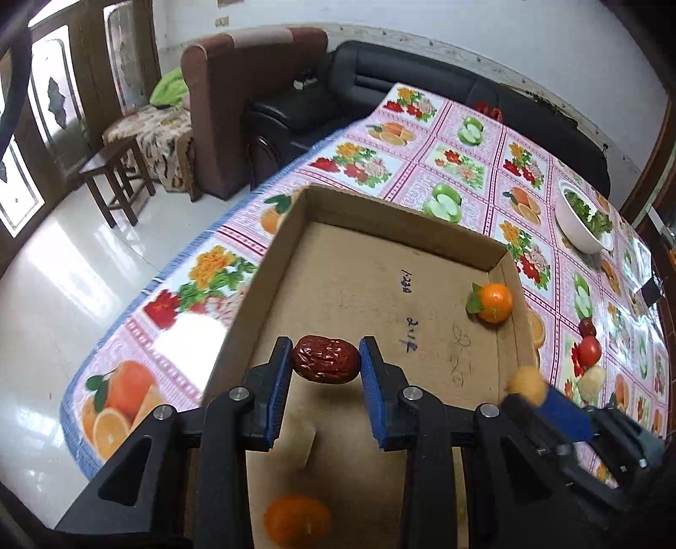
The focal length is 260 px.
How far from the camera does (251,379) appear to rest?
0.09 meters

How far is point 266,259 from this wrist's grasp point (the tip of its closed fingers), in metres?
0.07

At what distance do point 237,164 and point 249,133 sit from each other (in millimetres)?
199

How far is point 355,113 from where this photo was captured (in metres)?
1.23

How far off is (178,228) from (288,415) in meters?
1.46

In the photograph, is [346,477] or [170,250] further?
[170,250]

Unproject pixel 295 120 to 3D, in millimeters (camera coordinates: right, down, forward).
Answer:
(-136, -706, 1019)

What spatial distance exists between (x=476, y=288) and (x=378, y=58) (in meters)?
1.51

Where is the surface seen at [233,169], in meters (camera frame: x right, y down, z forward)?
(-0.506, -0.590, 1.288)

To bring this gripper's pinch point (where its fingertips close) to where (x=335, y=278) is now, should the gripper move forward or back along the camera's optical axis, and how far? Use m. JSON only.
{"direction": "forward", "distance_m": 0.075}

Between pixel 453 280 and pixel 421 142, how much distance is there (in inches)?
10.68

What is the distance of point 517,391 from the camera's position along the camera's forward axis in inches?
4.04

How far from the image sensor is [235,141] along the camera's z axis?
1.16m

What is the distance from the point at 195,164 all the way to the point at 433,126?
4.298ft

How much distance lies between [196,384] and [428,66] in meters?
1.60

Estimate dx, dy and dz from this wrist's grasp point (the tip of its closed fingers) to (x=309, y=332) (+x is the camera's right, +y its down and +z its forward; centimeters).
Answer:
(-1.0, 0.3, 4.7)

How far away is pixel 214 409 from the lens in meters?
0.07

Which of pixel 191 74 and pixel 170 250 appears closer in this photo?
pixel 191 74

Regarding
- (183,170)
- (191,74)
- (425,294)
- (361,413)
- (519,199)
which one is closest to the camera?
(361,413)

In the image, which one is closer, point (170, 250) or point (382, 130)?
point (382, 130)

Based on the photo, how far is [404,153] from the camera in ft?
1.10

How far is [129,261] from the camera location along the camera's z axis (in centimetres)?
115.4

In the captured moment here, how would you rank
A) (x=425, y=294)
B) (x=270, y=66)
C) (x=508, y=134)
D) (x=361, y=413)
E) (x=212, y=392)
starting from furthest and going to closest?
1. (x=270, y=66)
2. (x=508, y=134)
3. (x=425, y=294)
4. (x=361, y=413)
5. (x=212, y=392)

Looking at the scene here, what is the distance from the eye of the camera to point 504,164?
0.35 metres

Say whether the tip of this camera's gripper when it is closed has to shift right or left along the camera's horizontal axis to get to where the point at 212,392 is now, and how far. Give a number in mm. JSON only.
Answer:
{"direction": "left", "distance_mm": 59}

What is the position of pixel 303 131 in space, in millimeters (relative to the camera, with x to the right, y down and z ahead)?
(-101, -678, 1077)

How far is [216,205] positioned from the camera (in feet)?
4.61
